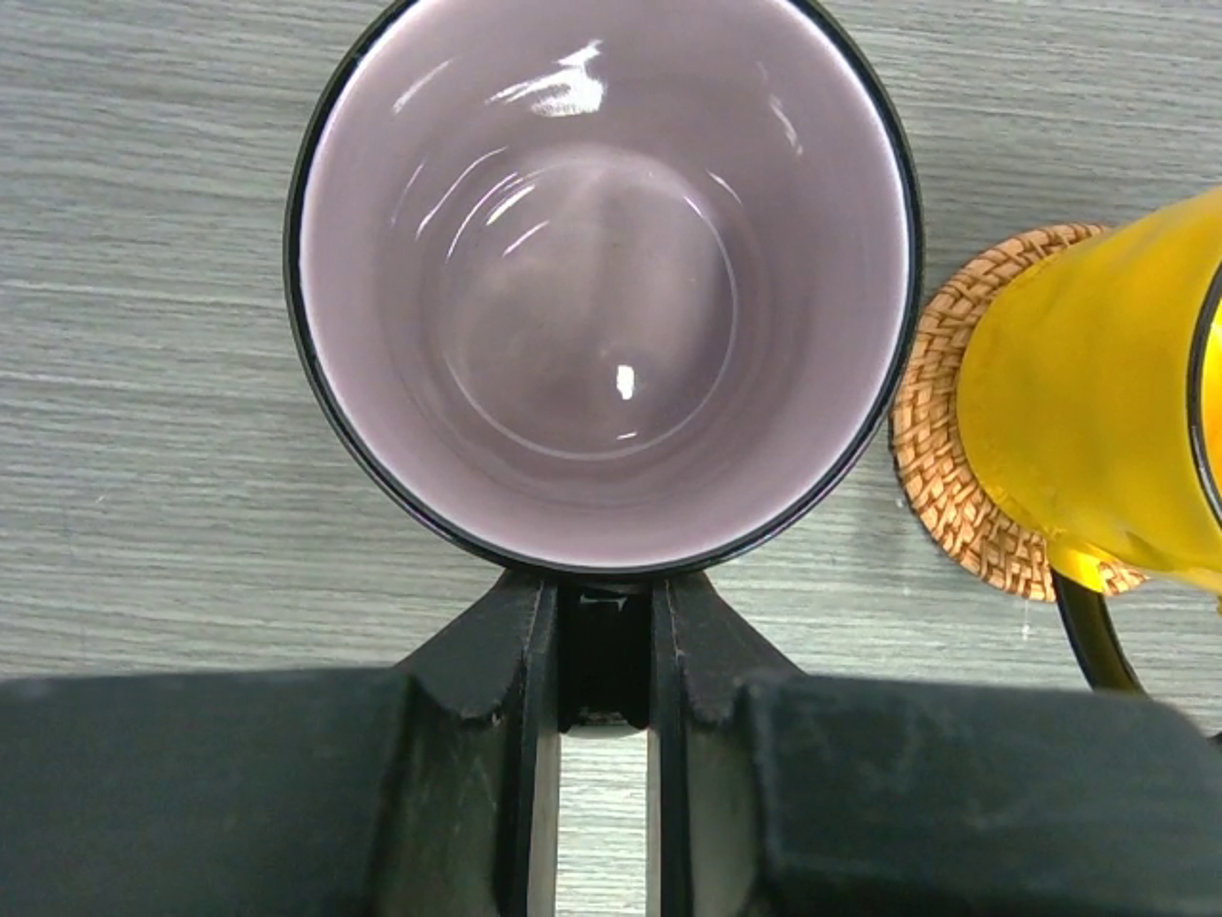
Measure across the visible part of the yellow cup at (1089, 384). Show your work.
True size: about 8.5 cm
Edges: (1089, 241), (1089, 587)
Size in the image = 587 - 241 = 346 px
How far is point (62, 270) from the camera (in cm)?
19.3
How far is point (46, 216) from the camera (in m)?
0.191
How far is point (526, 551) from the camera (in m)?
0.106
